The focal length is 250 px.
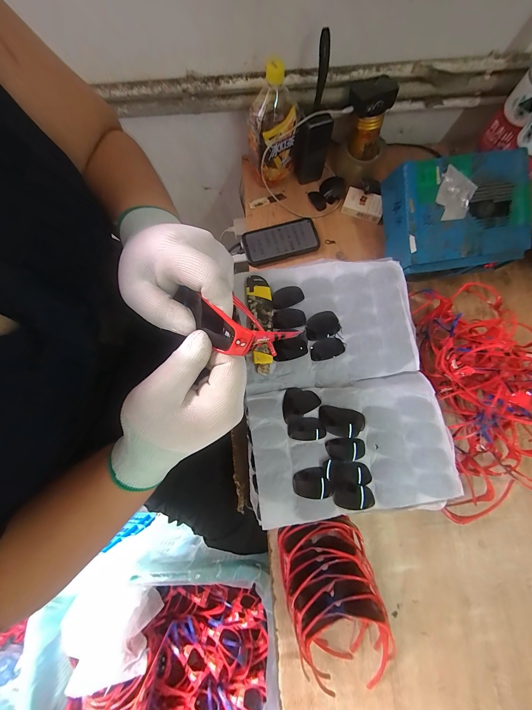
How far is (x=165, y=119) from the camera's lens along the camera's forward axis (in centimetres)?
51.2

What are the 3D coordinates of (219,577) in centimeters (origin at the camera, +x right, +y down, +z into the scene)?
(-8.7, 41.3, 47.4)

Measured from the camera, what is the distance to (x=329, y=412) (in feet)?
1.336

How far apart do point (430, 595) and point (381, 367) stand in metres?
0.404

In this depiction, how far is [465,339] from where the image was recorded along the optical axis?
461 millimetres

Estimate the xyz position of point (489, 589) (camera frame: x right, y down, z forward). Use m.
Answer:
(0.383, 0.401, 0.436)

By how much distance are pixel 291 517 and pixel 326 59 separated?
751mm

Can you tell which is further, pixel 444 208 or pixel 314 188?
pixel 314 188

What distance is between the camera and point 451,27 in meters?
0.447

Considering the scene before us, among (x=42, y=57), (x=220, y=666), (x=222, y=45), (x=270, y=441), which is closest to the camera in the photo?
(x=42, y=57)

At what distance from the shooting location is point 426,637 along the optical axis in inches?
16.60

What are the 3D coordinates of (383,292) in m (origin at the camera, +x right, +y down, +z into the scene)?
(0.195, -0.104, 0.424)

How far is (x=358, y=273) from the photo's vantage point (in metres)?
0.429

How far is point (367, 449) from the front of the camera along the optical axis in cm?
37.1

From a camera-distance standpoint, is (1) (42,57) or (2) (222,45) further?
(2) (222,45)

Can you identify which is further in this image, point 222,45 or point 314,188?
point 314,188

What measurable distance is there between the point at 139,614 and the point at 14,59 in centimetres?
82.7

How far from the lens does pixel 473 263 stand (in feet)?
1.576

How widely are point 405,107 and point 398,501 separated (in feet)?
2.553

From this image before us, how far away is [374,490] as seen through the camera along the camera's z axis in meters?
0.360

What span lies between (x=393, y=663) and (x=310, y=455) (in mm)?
385

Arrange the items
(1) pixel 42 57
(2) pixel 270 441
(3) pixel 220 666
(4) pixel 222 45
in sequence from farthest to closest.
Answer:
1. (3) pixel 220 666
2. (4) pixel 222 45
3. (2) pixel 270 441
4. (1) pixel 42 57

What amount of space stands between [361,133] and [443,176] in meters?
0.192
